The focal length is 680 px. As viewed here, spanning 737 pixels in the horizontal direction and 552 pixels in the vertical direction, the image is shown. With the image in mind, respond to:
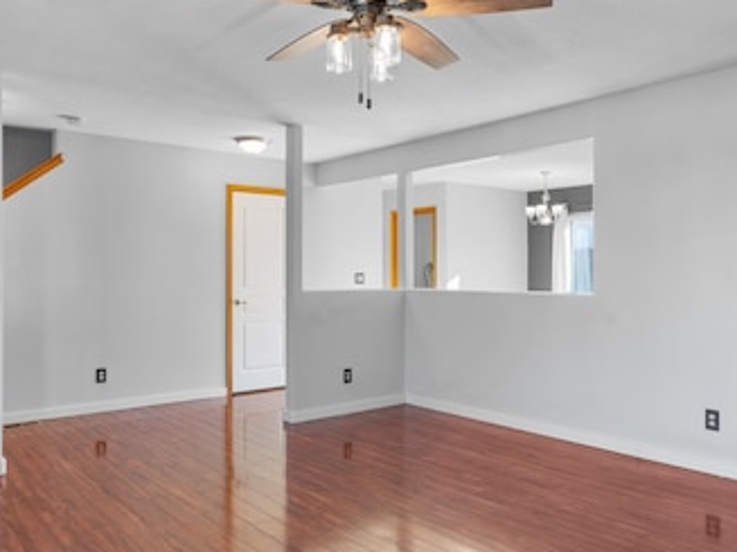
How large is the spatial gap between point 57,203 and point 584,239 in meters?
6.61

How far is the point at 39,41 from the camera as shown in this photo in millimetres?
3635

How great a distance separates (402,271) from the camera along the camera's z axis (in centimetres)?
636

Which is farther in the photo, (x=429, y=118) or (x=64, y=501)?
(x=429, y=118)

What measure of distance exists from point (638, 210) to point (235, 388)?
4180 mm

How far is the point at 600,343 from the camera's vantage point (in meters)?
4.67

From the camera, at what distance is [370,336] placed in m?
6.07

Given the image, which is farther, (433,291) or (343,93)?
(433,291)

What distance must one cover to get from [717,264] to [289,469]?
2883 mm

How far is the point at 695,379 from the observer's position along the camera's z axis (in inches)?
163

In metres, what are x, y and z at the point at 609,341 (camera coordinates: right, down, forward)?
(1.65, 0.44, 4.61)

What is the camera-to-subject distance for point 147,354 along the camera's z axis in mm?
6306

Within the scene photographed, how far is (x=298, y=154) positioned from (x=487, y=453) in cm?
276

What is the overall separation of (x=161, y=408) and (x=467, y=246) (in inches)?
183

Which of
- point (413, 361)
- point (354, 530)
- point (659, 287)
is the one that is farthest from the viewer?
point (413, 361)

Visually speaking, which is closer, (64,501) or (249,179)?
(64,501)

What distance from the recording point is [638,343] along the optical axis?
4.43 meters

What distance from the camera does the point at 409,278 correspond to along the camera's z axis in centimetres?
646

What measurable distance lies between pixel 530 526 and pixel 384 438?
186 cm

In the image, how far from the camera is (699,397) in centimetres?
411

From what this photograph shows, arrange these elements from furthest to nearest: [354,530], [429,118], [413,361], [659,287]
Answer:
[413,361], [429,118], [659,287], [354,530]

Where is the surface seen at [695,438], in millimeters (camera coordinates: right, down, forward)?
(2013, 994, 4143)

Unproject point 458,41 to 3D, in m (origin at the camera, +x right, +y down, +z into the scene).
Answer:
(0.47, -1.22, 3.50)
